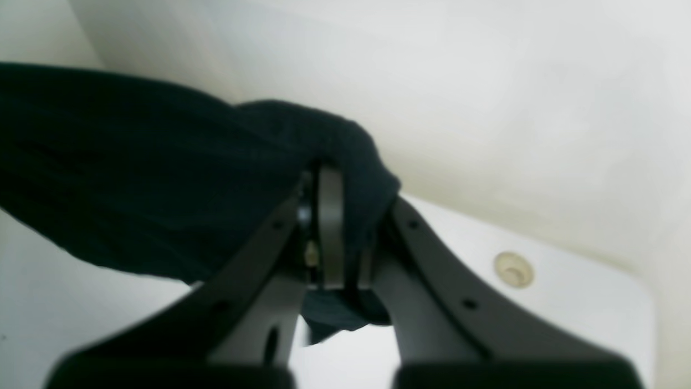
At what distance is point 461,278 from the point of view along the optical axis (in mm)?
65

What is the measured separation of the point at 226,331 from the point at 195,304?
0.010m

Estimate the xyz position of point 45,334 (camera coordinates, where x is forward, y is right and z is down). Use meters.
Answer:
(0.453, -0.455, 0.212)

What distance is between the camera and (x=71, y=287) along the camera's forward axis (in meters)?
0.494

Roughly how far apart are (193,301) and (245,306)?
0.010 meters

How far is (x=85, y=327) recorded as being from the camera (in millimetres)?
464

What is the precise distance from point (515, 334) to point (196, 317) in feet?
0.184

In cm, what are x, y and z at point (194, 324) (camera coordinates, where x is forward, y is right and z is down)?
(5.3, -2.7, 2.3)

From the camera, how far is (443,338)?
59 millimetres

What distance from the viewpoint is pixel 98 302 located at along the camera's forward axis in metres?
0.485

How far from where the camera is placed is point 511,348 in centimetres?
4.8

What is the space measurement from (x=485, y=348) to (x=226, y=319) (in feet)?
0.146

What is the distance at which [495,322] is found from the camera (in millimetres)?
54

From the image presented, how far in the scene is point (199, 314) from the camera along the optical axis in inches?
2.20
